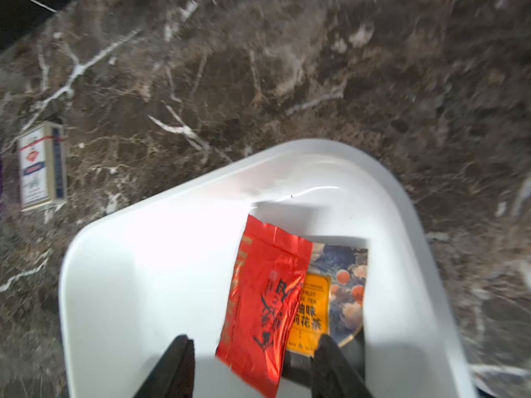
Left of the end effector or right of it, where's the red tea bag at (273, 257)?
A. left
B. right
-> B
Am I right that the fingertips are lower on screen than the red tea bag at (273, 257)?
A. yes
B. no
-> A
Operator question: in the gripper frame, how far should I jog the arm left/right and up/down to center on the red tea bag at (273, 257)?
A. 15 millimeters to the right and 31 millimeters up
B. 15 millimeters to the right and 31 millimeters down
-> B
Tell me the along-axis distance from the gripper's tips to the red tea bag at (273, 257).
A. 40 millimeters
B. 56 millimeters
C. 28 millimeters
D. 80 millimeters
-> D
